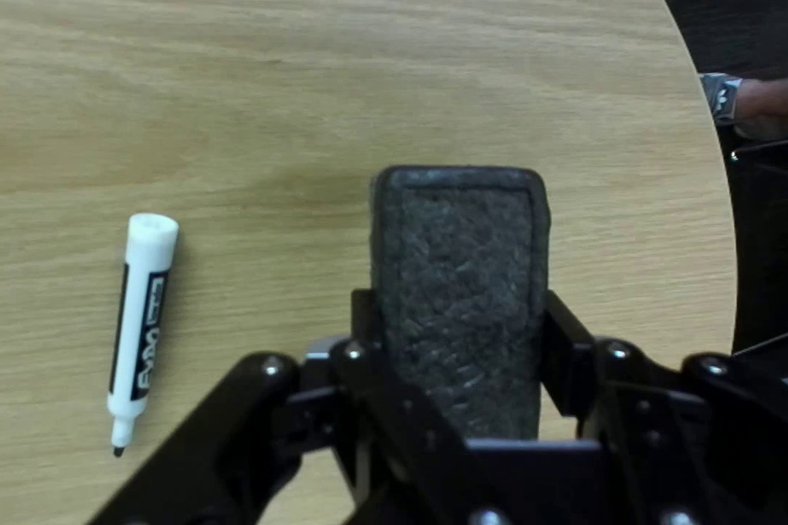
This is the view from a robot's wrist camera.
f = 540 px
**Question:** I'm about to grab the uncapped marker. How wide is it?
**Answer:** 16 millimeters

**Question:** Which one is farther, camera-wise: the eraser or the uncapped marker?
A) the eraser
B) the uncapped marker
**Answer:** B

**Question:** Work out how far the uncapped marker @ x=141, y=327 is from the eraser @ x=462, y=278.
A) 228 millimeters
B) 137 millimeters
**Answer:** B

